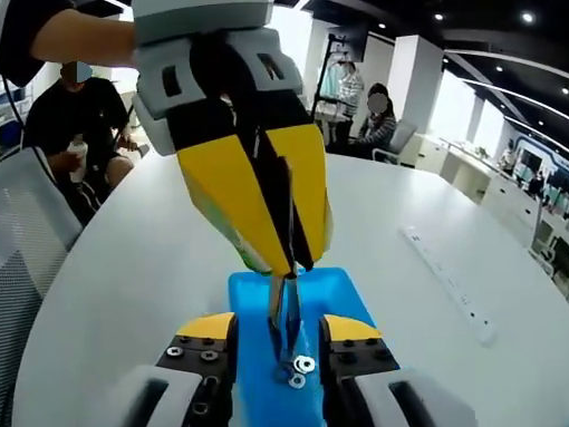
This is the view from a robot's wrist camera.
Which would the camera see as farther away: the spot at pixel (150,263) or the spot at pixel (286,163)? the spot at pixel (150,263)
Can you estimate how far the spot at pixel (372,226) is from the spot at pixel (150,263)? 38.1 cm
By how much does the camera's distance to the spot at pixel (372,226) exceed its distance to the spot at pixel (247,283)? 21.9 cm
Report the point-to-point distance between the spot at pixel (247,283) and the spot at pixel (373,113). 217.7 cm
